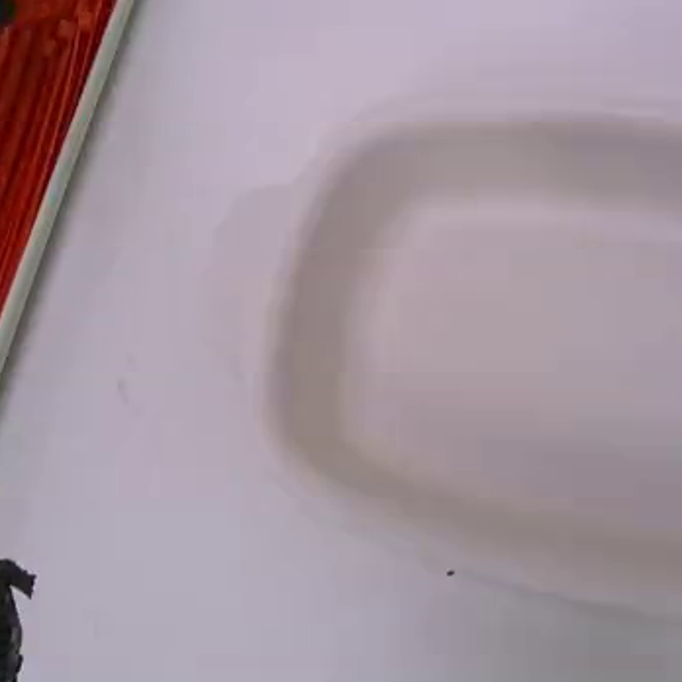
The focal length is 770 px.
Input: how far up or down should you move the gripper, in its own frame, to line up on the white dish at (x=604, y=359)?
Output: 0.051 m down
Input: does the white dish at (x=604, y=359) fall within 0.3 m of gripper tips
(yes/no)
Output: yes
